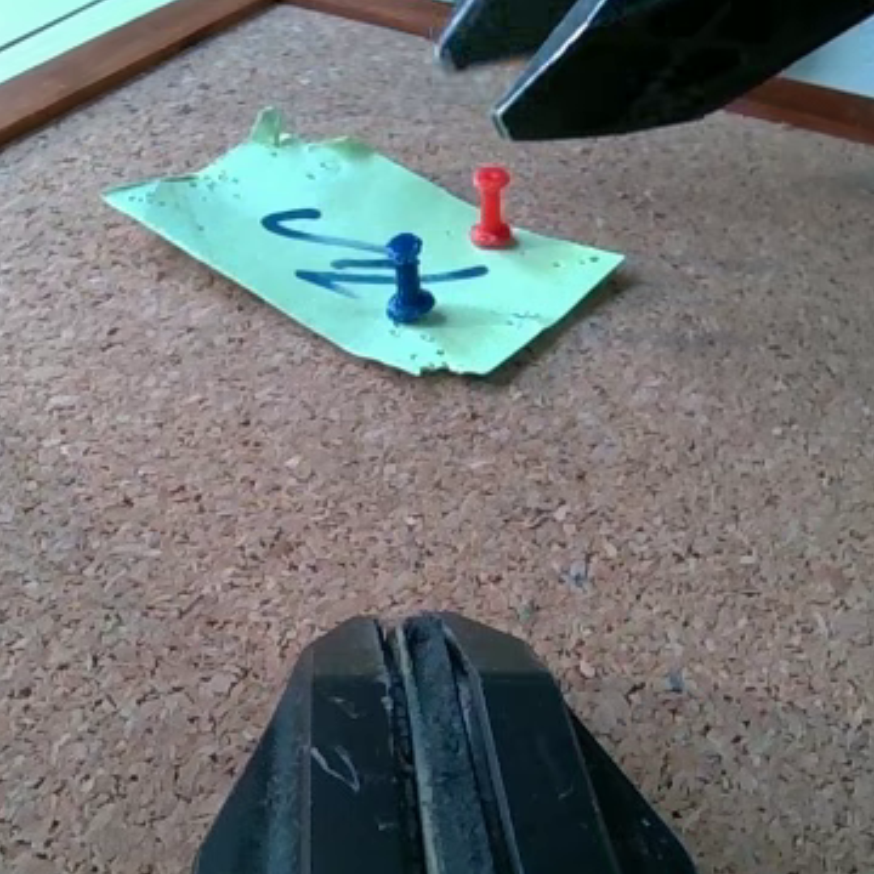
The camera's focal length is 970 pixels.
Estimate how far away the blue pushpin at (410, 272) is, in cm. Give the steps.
Real size ≈ 1.4 cm
Opposite edges: (410, 234), (410, 321)
Size in the image = 321 - 234 = 87 px
Depth = focal length × real size / size in the image = 970 × 1.4 / 87 = 15.6 cm
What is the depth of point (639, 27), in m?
0.144
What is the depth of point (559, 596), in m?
0.119
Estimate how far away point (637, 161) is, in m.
0.195
